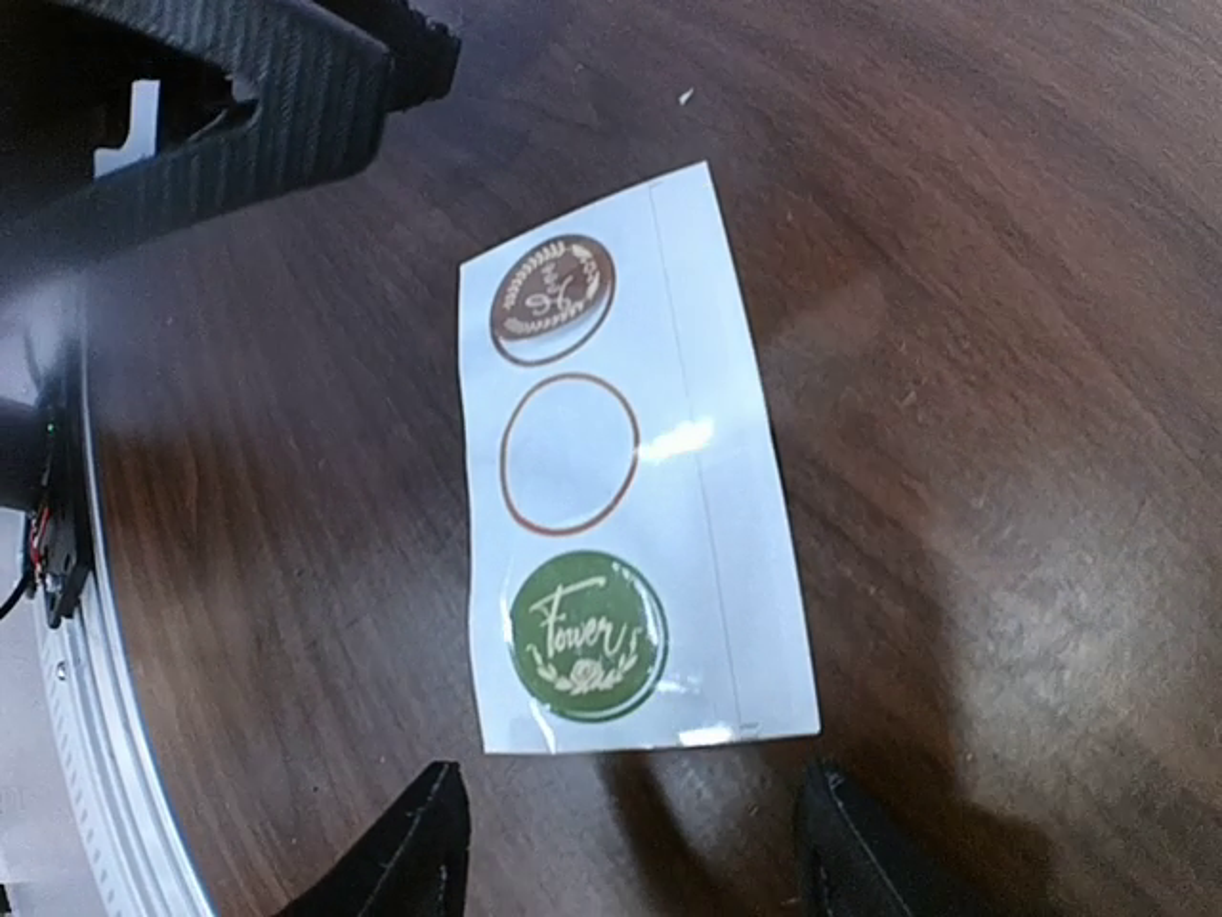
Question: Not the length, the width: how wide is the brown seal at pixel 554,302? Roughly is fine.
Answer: Something like 3 cm.

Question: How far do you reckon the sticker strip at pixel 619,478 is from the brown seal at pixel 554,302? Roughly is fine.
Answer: The distance is about 4 cm.

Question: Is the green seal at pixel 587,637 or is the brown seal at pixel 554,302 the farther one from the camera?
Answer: Farther: the brown seal

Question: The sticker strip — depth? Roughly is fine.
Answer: I'd estimate 12 cm.

